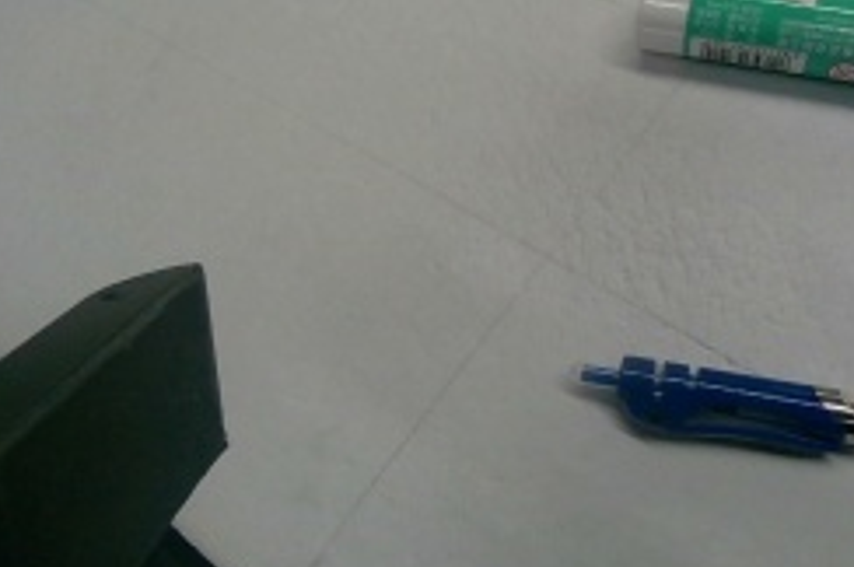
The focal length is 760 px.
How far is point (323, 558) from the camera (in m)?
0.18
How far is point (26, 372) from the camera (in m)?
0.07
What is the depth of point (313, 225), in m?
0.23
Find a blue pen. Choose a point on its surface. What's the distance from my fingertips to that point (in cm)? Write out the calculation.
Where the fingertips would meet: at (576, 288), depth: about 11.2 cm
Blue pen: at (684, 400), depth: about 17.8 cm
Forward = object depth - fingertip depth = 17.8 - 11.2 = 6.6 cm
Right of the fingertips: about 3.0 cm
Down from the fingertips: about 3.0 cm
Straight-line distance = sqrt(forward^2 + right^2 + down^2) = sqrt(6.6^2 + 3.0^2 + 3.0^2) = 7.8 cm
